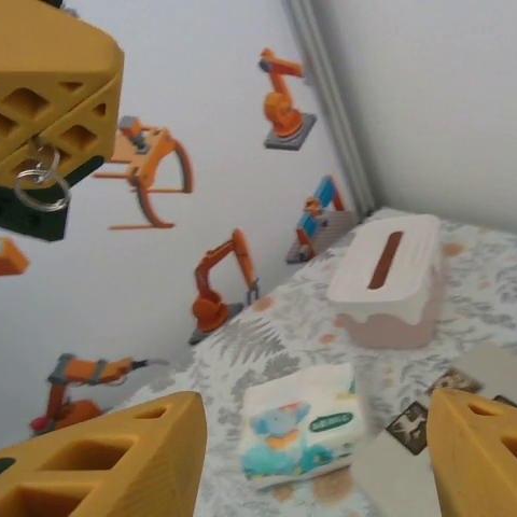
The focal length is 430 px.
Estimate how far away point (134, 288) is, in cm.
71.3
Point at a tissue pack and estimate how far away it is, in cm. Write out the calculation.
Pixel: (305, 425)
Edges: (239, 446), (365, 404)
Apparent size = √((365 - 239)² + (446 - 404)²) = 133 px
Actual size ≈ 14.2 cm
Depth = focal length · actual size / apparent size = 430 · 14.2 / 133 = 45.9 cm
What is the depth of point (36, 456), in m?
0.065
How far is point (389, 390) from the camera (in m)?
0.504
